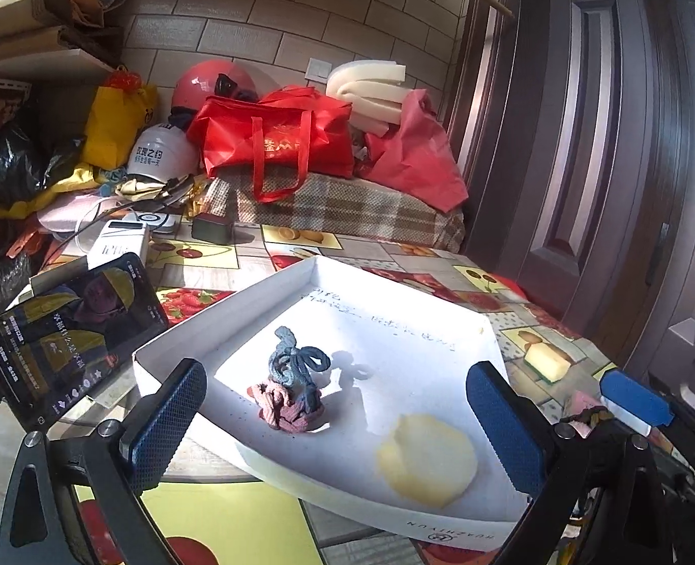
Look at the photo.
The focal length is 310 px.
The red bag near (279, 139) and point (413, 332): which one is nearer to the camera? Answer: Checking the red bag near (279, 139) against point (413, 332), the one with less depth is point (413, 332).
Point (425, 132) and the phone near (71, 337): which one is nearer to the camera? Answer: Checking point (425, 132) against the phone near (71, 337), the one with less depth is the phone near (71, 337).
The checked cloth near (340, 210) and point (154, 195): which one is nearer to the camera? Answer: Checking the checked cloth near (340, 210) against point (154, 195), the one with less depth is point (154, 195).
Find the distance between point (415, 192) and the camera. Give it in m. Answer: The depth of point (415, 192) is 0.826 m.
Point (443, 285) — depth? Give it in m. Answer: Relative to the camera, point (443, 285) sits at a depth of 0.586 m.
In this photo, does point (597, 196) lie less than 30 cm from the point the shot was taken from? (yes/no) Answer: no
